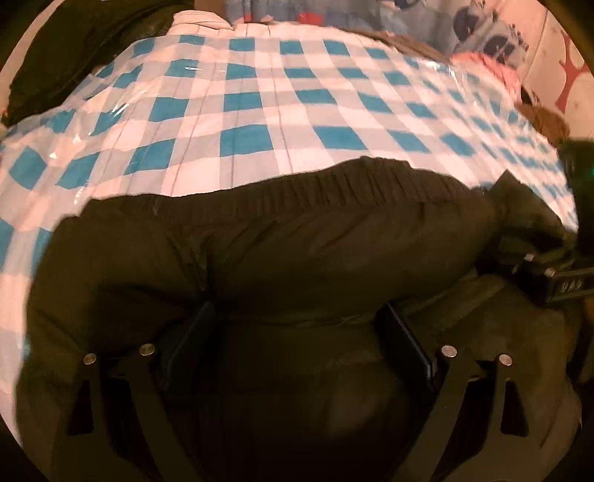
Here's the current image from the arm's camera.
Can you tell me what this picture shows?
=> A dark, puffy garment with a gathered edge lies on a blue-and-white checked covering, with black gripper parts in the foreground.
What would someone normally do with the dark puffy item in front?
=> Wear it, likely for warmth.
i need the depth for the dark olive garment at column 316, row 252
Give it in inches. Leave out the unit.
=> 4.5
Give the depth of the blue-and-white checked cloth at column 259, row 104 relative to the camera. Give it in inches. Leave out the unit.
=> 11.9
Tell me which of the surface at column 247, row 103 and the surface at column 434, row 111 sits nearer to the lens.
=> surface at column 247, row 103
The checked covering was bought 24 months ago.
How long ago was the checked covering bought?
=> 24 months ago.
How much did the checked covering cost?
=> The photo can't tell me that.
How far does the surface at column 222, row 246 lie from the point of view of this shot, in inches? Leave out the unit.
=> 4.6
